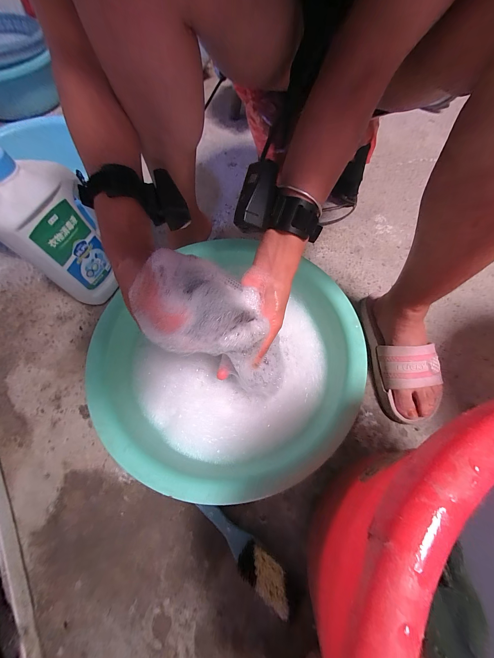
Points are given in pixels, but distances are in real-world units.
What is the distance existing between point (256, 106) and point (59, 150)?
73.3cm

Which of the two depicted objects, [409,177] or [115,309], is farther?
[409,177]

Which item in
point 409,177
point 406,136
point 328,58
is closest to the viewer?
point 328,58

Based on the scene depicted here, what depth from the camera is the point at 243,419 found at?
0.326 m

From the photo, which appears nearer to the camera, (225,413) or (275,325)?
(275,325)

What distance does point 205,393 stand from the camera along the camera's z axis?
1.160ft

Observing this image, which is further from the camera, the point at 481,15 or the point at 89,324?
the point at 89,324

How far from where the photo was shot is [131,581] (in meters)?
0.321

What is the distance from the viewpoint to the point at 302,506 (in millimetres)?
348

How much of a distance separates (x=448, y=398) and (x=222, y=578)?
44.4 centimetres

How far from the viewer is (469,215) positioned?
21.4 centimetres

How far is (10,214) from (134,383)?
0.288 m

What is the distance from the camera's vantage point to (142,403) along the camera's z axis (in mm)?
351

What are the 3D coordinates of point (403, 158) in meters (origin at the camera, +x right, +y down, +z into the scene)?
(0.457, -0.499, 0.686)

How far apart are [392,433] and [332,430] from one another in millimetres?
181

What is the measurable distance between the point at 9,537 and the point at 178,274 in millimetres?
458

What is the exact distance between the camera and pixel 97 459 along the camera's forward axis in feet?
1.262

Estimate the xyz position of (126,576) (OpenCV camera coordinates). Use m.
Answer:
(-0.167, 0.342, 0.324)

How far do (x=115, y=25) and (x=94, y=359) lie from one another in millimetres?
325

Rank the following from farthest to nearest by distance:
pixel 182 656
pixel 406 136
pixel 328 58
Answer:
pixel 406 136 > pixel 182 656 > pixel 328 58

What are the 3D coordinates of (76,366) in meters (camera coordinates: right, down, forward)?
(-0.333, 0.074, 0.458)

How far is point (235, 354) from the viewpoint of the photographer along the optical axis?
25.7 cm

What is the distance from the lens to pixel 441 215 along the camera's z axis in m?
0.237
